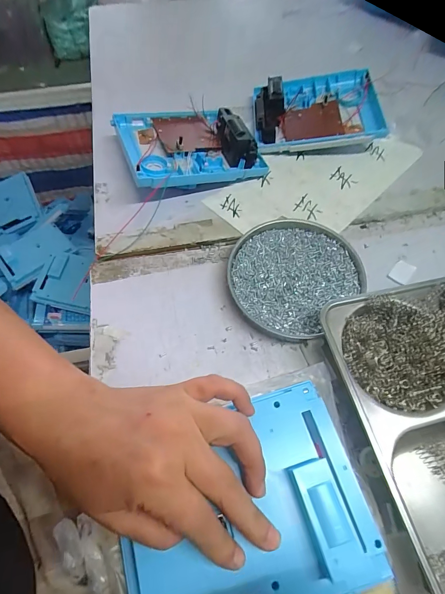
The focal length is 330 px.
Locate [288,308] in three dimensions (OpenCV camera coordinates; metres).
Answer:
(0.067, 0.012, 0.335)

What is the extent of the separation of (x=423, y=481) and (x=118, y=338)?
11.52 inches

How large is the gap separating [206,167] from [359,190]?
19.2 cm

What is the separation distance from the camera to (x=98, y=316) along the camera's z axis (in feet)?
1.09

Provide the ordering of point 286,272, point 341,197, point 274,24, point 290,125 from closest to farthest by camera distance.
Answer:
point 286,272, point 341,197, point 290,125, point 274,24

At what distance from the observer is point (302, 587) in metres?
0.20

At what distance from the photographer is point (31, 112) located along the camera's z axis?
37.80 inches

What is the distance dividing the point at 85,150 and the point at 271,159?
83.7cm

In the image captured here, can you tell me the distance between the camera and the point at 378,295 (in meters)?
0.31

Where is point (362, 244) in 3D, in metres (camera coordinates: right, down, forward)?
(0.164, -0.062, 0.384)

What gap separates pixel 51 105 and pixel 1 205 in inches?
12.77

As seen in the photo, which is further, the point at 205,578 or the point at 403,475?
the point at 403,475

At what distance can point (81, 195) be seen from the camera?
1223mm

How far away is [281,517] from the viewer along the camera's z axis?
213mm

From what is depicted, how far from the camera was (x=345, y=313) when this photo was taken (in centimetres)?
29.7

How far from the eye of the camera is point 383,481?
0.27 metres

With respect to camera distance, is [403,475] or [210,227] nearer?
[403,475]

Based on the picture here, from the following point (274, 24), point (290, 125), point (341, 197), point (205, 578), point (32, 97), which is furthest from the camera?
point (32, 97)

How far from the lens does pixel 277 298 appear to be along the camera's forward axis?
0.34m

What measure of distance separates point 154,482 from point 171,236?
10.40 inches

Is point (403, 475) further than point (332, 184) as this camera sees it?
No

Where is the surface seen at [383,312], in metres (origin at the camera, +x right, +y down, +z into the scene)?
(0.147, 0.014, 0.301)

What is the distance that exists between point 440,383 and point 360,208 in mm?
220
